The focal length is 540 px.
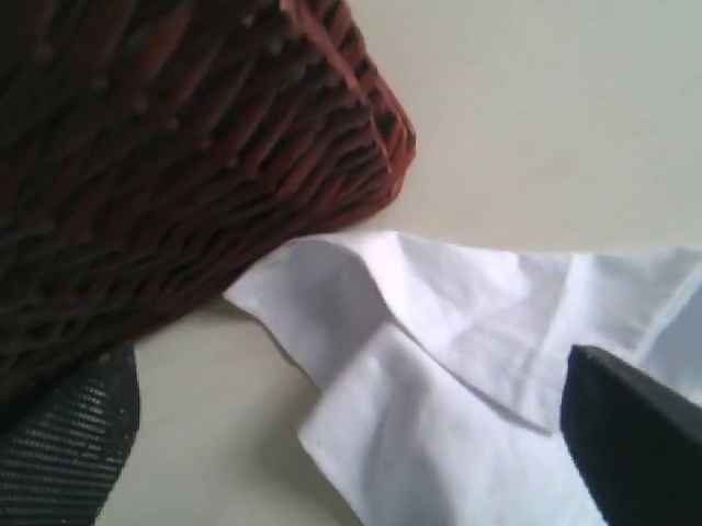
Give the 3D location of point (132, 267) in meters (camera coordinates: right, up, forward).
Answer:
(-0.072, -0.010, 0.181)

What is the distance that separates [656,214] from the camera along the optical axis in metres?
0.201

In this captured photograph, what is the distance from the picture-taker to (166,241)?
0.175 metres

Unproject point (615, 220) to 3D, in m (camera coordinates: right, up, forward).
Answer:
(0.101, 0.007, 0.205)

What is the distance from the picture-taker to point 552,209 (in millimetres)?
214

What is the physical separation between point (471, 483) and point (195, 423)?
13.1cm

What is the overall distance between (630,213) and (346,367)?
12.7 centimetres

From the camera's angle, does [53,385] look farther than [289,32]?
No

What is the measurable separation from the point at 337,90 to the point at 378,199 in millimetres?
82

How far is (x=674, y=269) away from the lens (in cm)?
19.6

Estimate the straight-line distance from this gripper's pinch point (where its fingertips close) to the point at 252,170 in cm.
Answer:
7.4

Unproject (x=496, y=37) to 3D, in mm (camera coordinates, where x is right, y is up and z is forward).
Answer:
(63, 86, 233)

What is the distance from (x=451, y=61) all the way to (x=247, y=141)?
0.415 ft

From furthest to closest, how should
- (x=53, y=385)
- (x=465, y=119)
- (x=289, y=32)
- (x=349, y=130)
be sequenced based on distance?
(x=465, y=119), (x=349, y=130), (x=289, y=32), (x=53, y=385)

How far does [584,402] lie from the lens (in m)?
0.110

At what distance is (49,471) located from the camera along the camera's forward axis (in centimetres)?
8.8

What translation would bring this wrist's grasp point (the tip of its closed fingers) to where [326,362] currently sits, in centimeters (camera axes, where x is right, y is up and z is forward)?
(-1.2, -2.2, 11.6)

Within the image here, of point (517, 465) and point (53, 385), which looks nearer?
point (53, 385)

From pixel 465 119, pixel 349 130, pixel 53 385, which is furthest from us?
pixel 465 119

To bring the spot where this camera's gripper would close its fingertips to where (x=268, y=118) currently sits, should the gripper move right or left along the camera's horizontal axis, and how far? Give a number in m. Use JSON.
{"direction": "left", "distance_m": 0.023}

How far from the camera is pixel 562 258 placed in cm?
21.0

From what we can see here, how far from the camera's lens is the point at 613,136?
0.690ft

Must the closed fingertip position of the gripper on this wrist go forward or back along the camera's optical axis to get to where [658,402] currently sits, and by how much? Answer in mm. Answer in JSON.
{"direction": "back", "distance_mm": 29}

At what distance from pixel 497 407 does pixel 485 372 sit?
0.053 ft

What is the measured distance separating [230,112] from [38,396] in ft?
0.247

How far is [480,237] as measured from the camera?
0.222 meters

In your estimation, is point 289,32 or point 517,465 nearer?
point 289,32
